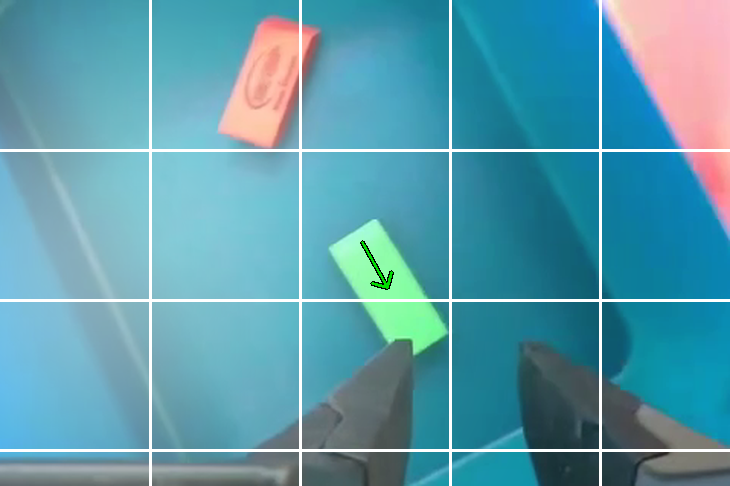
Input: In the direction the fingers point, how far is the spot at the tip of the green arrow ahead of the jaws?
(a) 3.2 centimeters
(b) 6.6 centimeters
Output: (b) 6.6 centimeters
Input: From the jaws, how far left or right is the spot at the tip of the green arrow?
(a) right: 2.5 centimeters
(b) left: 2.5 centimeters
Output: (b) left: 2.5 centimeters
